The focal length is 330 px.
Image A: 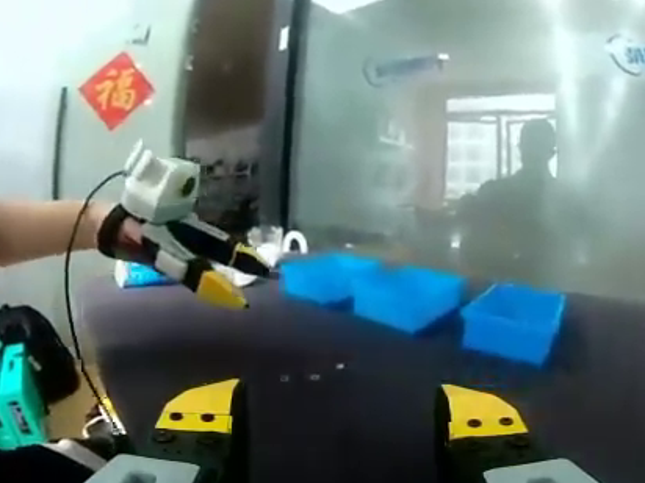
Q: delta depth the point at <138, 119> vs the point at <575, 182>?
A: 39.1 in
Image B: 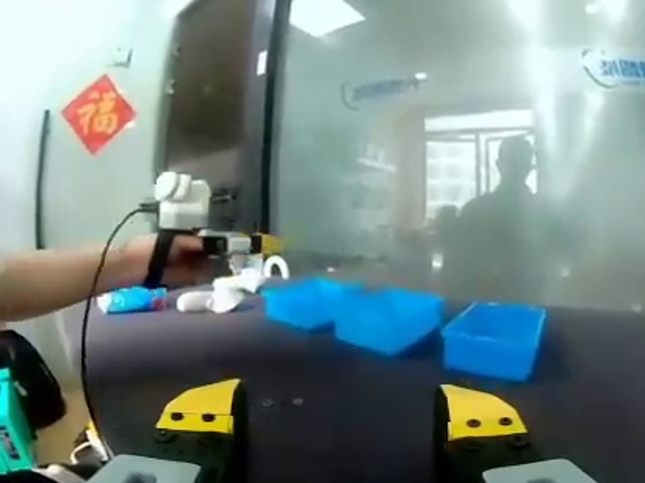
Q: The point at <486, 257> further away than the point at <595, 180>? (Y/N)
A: Y
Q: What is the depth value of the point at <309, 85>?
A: 37.5 in
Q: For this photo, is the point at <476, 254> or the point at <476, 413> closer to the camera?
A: The point at <476, 413>
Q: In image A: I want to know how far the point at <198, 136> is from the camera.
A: 63.5 in
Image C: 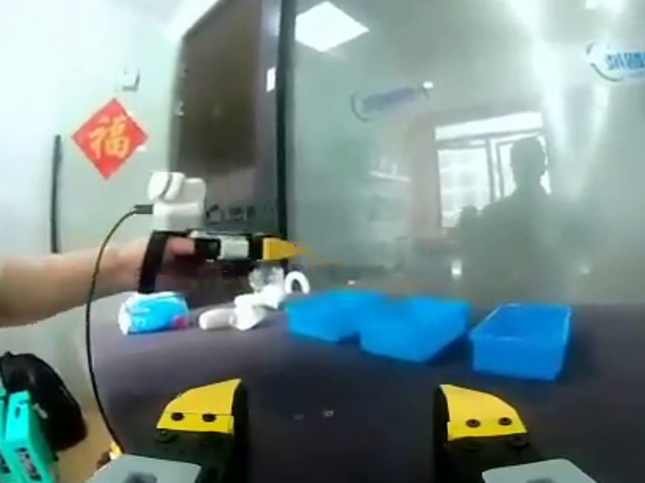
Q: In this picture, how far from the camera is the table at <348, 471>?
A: 8.3 in
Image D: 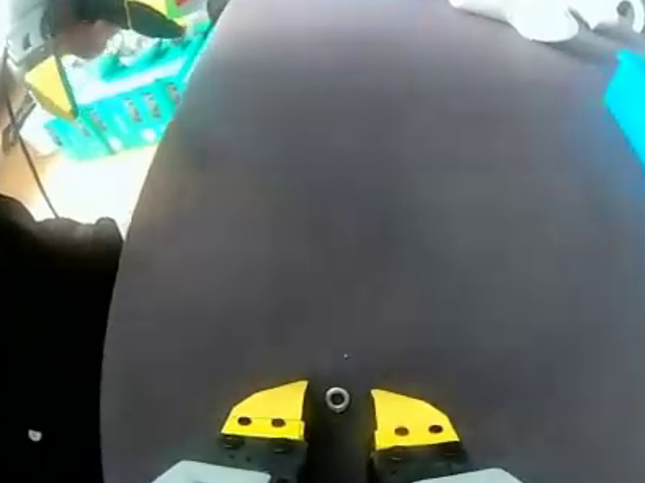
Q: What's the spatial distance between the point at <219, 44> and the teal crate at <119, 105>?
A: 43.7 in
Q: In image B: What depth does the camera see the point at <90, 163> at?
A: 54.4 in
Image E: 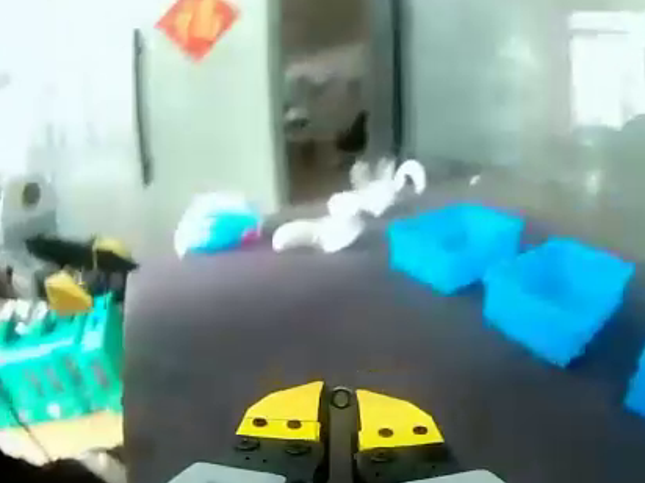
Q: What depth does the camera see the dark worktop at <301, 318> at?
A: 13.6 in
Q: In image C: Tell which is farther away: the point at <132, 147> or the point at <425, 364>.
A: The point at <132, 147>
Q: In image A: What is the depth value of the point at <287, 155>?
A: 41.4 in
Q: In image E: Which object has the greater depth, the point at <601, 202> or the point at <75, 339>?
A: The point at <75, 339>
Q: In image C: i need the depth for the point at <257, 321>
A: 24.4 in
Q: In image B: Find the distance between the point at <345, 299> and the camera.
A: 23.5 in
